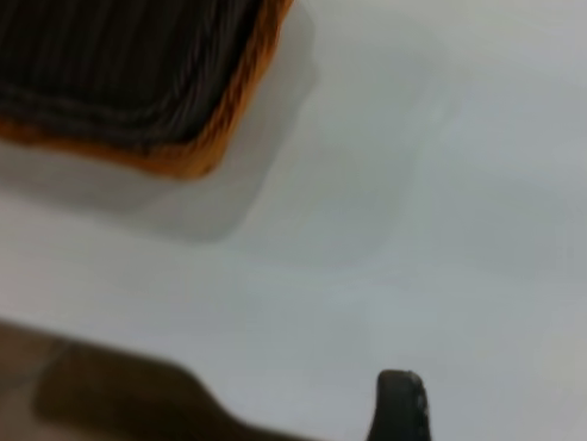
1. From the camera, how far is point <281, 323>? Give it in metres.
0.457 m
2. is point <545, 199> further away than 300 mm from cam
Yep
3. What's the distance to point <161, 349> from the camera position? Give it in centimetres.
45.7 cm
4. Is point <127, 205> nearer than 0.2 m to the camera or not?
Nope
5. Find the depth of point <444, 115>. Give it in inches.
19.6 in
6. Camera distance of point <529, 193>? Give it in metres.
0.475 m
